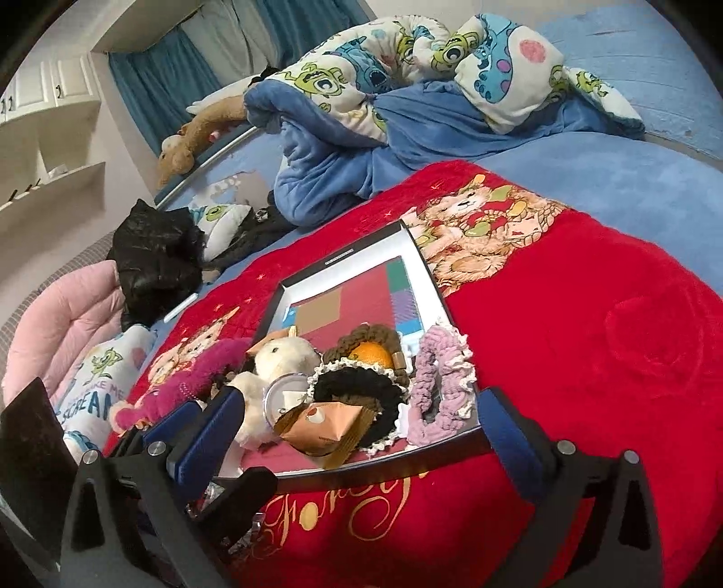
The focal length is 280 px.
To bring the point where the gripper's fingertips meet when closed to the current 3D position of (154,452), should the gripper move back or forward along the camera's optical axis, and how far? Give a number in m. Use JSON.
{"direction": "back", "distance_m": 0.071}

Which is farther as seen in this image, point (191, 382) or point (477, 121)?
point (477, 121)

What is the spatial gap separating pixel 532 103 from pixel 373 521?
89.0 centimetres

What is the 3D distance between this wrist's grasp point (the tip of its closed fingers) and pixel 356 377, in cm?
5.0

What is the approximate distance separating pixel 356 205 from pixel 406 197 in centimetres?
25.2

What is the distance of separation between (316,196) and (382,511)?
0.77 m

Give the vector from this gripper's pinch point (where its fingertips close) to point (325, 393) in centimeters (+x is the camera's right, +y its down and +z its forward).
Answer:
(-2.5, 2.3, 5.5)

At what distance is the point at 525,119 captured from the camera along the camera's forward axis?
53.4cm

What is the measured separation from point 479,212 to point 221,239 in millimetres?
1109

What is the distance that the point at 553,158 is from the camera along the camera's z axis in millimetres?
411

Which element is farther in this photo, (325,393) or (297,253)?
(297,253)

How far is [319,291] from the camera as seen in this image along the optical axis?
394 mm

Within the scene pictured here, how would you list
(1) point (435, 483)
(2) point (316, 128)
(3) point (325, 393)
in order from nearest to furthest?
(1) point (435, 483), (3) point (325, 393), (2) point (316, 128)

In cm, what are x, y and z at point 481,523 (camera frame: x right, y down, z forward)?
(6.3, 11.2, 10.1)

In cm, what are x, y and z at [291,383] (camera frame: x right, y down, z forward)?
(-5.2, 5.8, 20.2)

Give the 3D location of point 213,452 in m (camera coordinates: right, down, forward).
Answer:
(-0.049, 0.048, 0.074)

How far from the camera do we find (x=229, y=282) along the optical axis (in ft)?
2.34

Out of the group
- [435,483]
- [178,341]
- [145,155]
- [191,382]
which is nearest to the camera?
[435,483]

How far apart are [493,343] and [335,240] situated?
0.45 m

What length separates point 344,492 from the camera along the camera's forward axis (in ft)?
0.51

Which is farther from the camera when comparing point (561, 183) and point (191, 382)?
point (561, 183)

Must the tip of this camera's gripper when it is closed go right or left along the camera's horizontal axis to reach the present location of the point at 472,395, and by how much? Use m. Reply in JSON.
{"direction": "right", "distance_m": 0.058}

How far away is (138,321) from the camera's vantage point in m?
0.82

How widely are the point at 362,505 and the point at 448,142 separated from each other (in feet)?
2.69

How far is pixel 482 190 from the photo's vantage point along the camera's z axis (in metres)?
0.40

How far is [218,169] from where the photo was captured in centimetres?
112.4

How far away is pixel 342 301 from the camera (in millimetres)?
345
